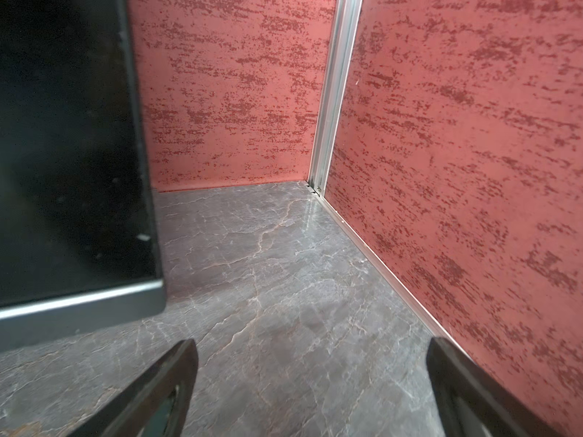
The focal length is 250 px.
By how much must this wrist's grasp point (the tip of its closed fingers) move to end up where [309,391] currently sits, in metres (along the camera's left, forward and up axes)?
(-0.010, 0.125, -0.095)

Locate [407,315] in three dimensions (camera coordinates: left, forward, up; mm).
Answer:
(-142, 291, -110)

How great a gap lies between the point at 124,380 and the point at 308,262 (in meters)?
0.218

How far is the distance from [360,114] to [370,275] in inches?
10.24

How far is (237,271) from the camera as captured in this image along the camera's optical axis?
0.319 m

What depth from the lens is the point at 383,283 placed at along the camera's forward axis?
1.063 feet

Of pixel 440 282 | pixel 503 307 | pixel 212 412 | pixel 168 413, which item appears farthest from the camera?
pixel 440 282

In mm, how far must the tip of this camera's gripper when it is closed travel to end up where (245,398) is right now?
156

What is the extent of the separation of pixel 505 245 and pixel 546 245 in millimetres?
34

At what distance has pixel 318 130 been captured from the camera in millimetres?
505

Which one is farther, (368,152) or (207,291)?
(368,152)

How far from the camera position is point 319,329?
26.7 cm

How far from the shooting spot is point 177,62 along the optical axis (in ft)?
1.206

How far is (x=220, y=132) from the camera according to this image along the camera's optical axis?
44.3 cm

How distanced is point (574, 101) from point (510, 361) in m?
0.246

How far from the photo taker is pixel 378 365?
0.244 meters

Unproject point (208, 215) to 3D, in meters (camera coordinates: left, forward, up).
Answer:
(0.130, 0.401, 0.005)

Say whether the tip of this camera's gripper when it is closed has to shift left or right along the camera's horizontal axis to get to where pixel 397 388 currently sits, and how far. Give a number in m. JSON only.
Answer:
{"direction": "right", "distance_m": 0.094}

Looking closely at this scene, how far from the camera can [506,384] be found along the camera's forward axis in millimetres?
265

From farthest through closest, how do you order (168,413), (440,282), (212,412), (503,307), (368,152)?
(368,152), (440,282), (503,307), (212,412), (168,413)

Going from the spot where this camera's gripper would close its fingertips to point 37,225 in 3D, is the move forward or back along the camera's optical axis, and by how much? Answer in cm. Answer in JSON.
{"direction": "back", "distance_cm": 2.9}

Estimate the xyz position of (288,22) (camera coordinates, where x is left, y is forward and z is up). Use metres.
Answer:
(0.005, 0.397, 0.298)

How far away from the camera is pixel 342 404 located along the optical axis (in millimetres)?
215

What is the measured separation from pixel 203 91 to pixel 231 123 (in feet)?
0.207

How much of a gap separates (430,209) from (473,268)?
86mm

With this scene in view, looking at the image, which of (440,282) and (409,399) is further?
(440,282)
